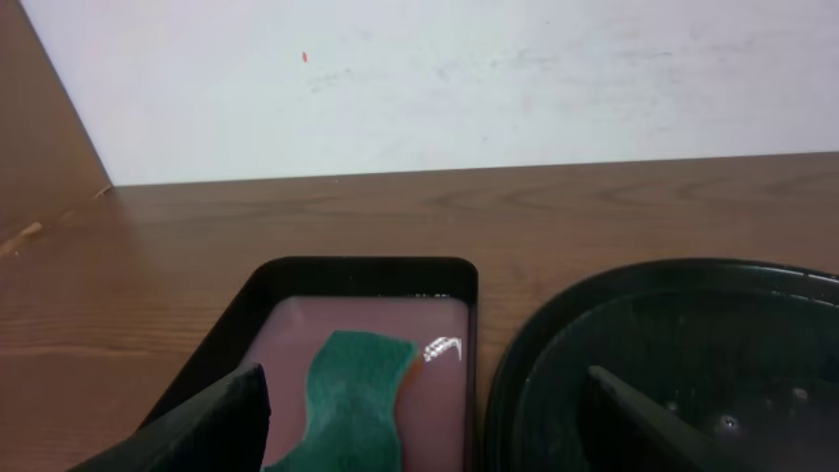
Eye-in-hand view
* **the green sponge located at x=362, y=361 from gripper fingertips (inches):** 7.7
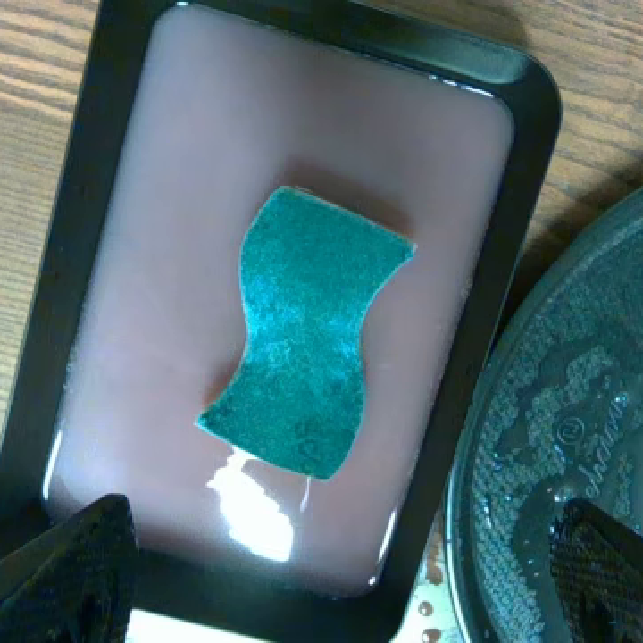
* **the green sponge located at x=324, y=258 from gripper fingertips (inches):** 6.6
